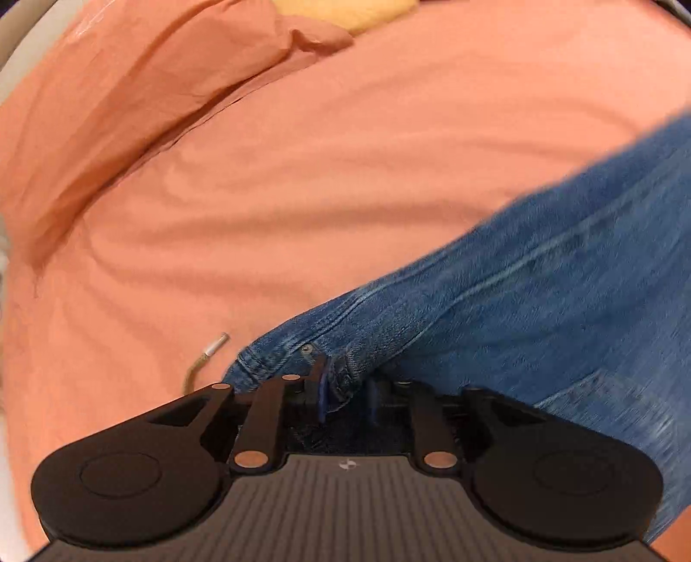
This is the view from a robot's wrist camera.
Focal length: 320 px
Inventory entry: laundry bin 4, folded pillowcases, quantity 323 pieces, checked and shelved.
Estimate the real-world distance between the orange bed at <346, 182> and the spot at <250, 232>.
About 8.8 centimeters.
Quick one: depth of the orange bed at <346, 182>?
About 23.9 centimeters.
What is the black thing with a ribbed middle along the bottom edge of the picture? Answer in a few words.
The robot's gripper
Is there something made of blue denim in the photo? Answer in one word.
Yes
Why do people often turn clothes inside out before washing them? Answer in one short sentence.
It helps protect the outer side from fading and wear.
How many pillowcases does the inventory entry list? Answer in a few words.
323 pieces
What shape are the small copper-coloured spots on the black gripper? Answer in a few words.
Round
